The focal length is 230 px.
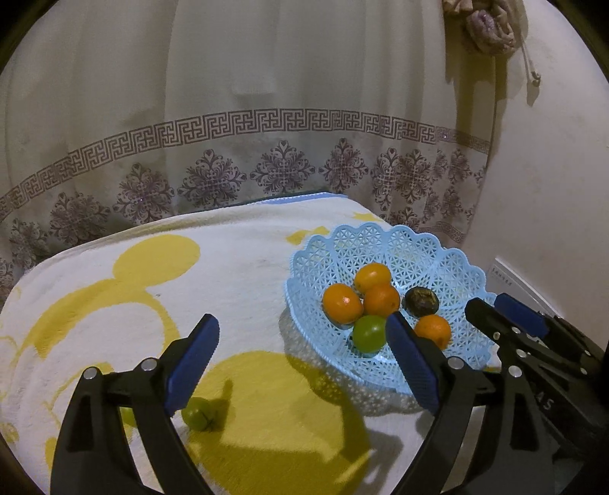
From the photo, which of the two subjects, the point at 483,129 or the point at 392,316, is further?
the point at 483,129

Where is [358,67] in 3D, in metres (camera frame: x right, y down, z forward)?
(0.129, -0.420, 0.403)

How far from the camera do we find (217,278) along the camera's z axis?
10.92 inches

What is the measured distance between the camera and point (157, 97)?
0.295 m

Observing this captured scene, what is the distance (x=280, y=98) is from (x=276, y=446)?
0.526 metres

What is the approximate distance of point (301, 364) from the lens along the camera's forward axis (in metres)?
0.191

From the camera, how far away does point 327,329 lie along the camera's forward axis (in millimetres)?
208

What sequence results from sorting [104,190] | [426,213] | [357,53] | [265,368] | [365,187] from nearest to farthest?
[265,368] → [104,190] → [357,53] → [365,187] → [426,213]

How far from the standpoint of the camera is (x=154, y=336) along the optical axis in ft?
0.661

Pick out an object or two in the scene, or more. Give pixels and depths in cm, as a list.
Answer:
- large green fruit (368, 334): 18.4 cm
- patterned curtain (267, 114): 40.9 cm

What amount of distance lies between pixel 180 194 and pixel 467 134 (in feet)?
3.084

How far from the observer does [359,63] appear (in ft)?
1.303

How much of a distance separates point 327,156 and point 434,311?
16.29 inches

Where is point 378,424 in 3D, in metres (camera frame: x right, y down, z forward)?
(0.061, 0.138, 0.140)

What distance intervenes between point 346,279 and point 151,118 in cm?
43.3

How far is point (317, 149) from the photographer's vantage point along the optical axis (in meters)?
0.488

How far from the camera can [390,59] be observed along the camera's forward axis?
342 mm

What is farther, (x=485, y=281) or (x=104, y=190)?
(x=104, y=190)
